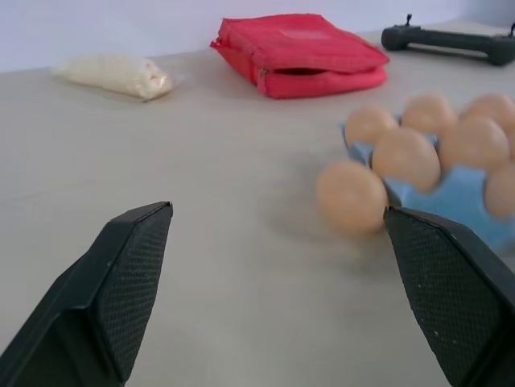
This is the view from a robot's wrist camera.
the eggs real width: 4 cm
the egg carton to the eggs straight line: 6 cm
